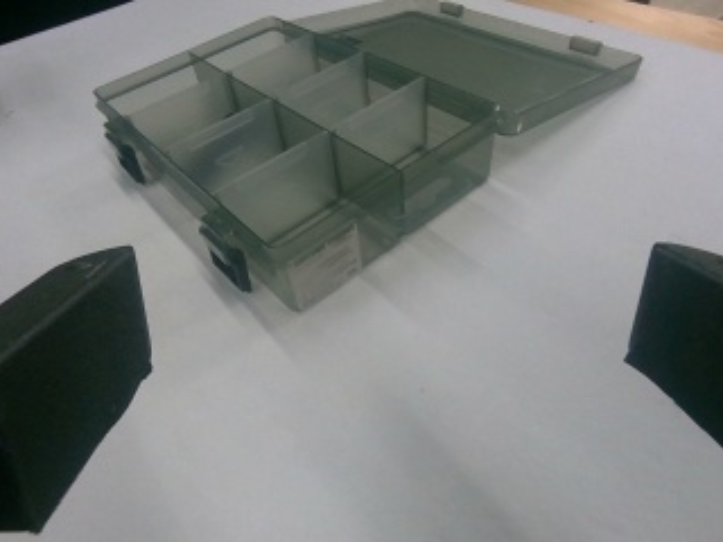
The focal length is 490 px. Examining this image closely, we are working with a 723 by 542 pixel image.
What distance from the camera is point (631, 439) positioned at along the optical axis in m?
0.16

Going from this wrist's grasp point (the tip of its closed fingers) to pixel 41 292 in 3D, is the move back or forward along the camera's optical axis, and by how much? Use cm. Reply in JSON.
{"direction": "back", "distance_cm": 4.1}

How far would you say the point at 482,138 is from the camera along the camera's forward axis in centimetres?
22.4

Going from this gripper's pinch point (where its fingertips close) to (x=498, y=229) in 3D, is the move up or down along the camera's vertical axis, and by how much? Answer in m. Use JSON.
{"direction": "up", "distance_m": 0.026}

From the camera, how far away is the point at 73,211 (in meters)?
0.28

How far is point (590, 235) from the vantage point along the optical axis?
0.734 ft

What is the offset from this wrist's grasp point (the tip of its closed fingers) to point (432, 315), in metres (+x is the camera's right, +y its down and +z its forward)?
(0.022, 0.012, 0.091)

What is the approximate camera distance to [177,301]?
0.22 metres

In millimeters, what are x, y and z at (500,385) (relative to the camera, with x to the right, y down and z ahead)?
(50, 41, 179)

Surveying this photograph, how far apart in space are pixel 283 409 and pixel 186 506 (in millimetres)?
44

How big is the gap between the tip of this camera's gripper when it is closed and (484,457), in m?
0.08

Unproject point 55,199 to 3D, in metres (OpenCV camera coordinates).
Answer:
(-0.181, -0.042, 0.287)

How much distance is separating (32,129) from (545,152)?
0.35 metres

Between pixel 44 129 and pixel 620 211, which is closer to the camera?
pixel 620 211

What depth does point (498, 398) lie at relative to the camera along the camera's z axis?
0.577 feet

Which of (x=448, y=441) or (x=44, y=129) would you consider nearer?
(x=448, y=441)

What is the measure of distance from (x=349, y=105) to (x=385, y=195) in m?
0.12

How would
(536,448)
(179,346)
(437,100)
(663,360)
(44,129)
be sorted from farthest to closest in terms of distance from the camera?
1. (44,129)
2. (437,100)
3. (179,346)
4. (536,448)
5. (663,360)

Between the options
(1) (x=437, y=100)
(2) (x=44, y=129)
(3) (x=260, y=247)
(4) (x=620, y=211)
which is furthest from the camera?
(2) (x=44, y=129)

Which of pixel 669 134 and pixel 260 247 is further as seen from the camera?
pixel 669 134

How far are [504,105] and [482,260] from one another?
5.07 inches

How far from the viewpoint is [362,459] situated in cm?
16.6

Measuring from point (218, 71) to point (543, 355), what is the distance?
23.7cm

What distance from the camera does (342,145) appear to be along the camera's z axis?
22.5 cm

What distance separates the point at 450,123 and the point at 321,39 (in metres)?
0.11

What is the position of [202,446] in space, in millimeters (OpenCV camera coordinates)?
(-57, 63, 175)

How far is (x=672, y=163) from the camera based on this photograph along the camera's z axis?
0.25 meters
